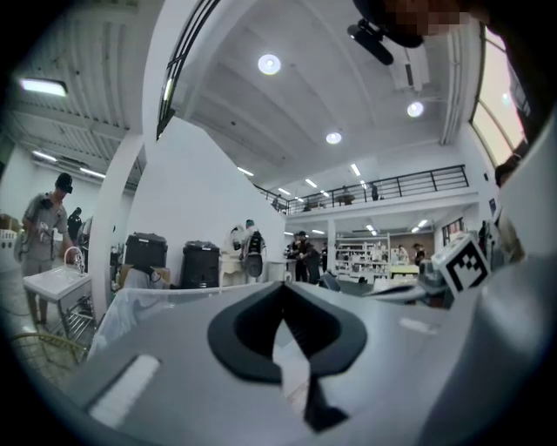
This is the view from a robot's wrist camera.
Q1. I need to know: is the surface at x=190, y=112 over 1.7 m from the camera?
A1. Yes

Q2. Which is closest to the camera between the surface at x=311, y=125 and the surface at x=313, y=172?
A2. surface at x=311, y=125

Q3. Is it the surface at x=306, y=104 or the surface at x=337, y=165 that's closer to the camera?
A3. surface at x=306, y=104

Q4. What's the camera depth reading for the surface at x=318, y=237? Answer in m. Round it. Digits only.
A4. 8.9

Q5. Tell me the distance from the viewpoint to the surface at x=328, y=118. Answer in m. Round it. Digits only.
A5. 4.5

